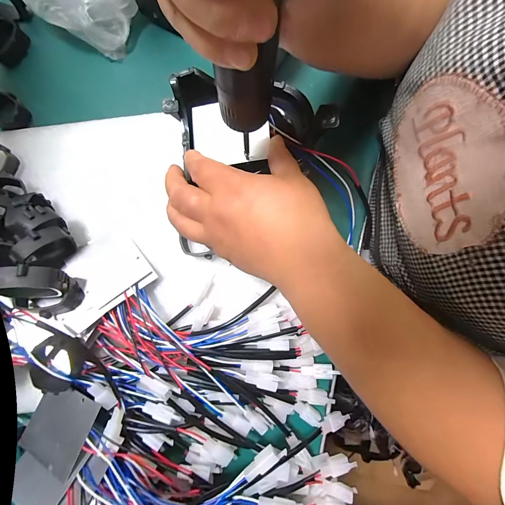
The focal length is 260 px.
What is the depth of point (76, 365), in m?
0.233
